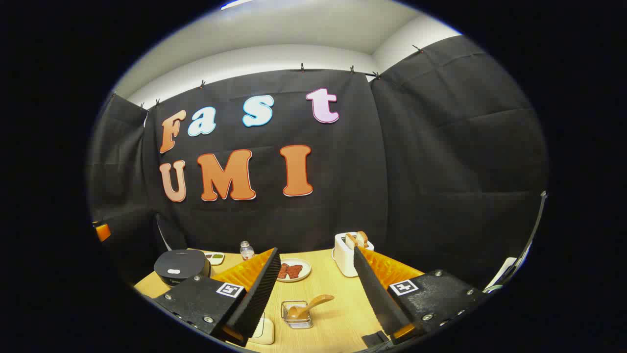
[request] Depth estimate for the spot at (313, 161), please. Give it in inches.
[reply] 34.5 inches
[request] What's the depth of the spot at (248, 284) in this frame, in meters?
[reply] 0.076 meters
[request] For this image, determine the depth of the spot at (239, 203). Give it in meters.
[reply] 0.816 meters
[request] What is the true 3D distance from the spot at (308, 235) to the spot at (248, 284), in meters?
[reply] 0.855 meters
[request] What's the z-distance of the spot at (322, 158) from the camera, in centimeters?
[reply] 88.3 centimeters
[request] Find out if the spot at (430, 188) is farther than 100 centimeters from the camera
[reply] no
